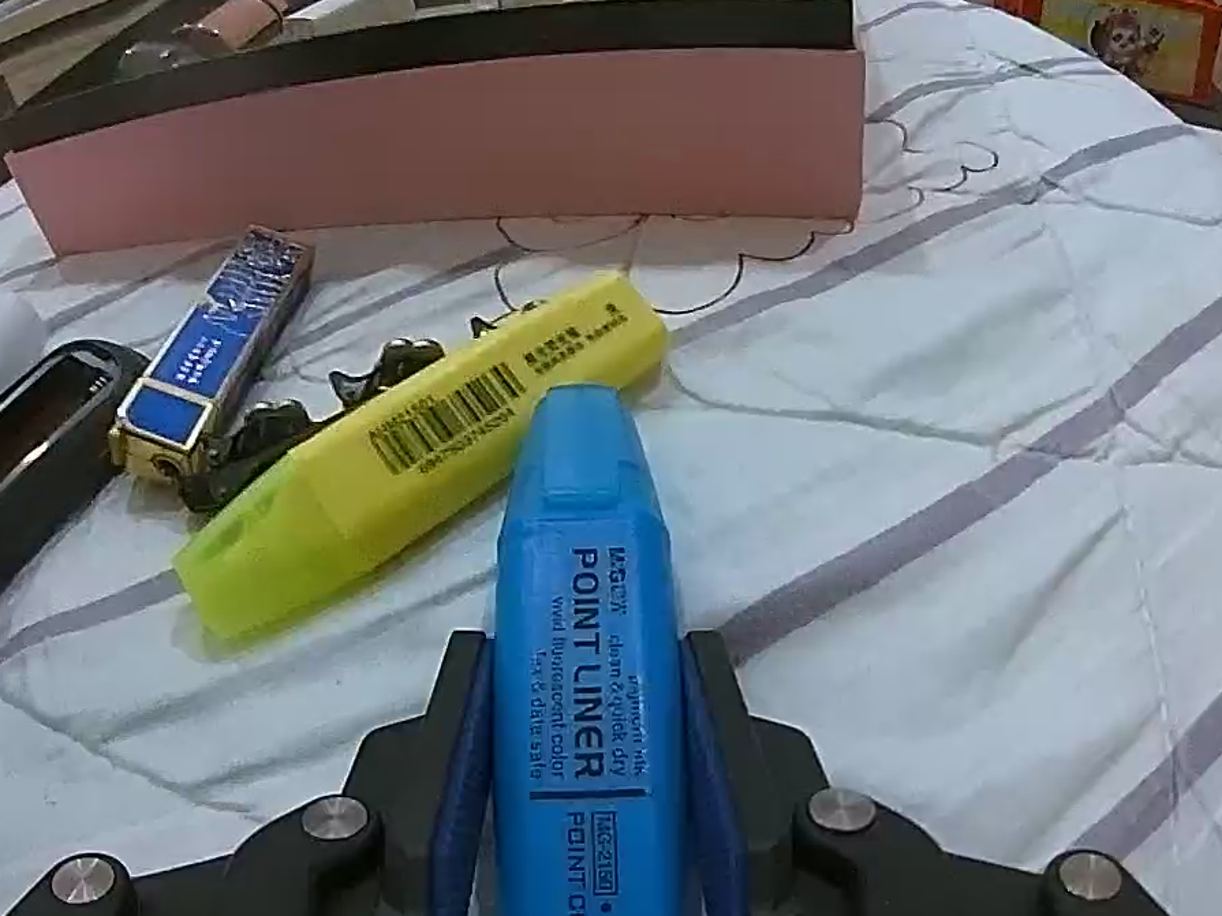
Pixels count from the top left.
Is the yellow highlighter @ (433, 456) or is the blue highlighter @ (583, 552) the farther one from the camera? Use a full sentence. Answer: Seen from the camera, of the yellow highlighter @ (433, 456) and the blue highlighter @ (583, 552) the further one is the yellow highlighter.
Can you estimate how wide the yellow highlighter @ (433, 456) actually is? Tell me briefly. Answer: The width of the yellow highlighter @ (433, 456) is 2.7cm.
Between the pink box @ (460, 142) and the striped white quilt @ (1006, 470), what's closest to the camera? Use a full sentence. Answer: Looking at the pink box @ (460, 142) and the striped white quilt @ (1006, 470), the camera sits closer to the striped white quilt.
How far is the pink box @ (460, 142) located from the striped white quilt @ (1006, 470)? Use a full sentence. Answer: Measured in 3D, the distance from the pink box @ (460, 142) to the striped white quilt @ (1006, 470) is 15.6cm.
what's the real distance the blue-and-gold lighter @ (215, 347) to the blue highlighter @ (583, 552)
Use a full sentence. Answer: The distance from the blue-and-gold lighter @ (215, 347) to the blue highlighter @ (583, 552) is 11.5cm.
